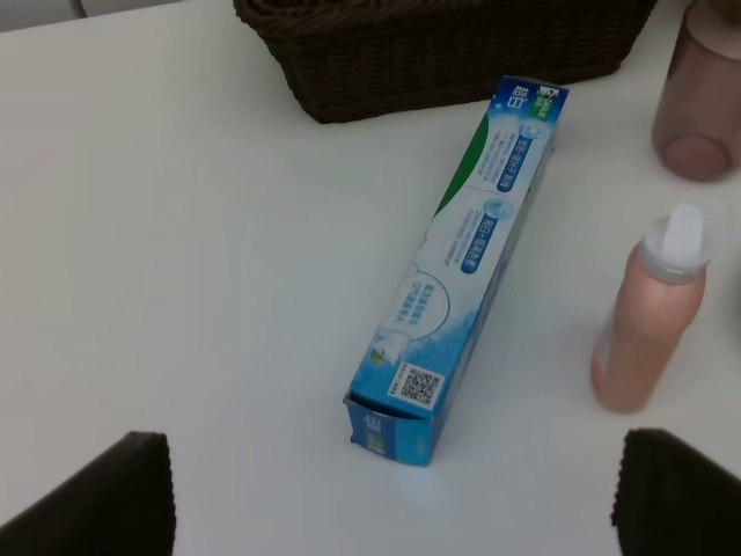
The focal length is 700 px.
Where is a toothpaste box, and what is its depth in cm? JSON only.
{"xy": [410, 373], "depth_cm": 31.8}
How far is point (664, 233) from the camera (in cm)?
28.8
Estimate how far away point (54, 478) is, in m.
0.359
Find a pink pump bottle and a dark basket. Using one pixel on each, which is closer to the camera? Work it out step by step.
Pink pump bottle: pixel (660, 295), depth: about 29.3 cm
Dark basket: pixel (359, 58), depth: about 44.8 cm
Depths: 29.3 < 44.8
Closer: pink pump bottle
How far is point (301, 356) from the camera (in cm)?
39.2
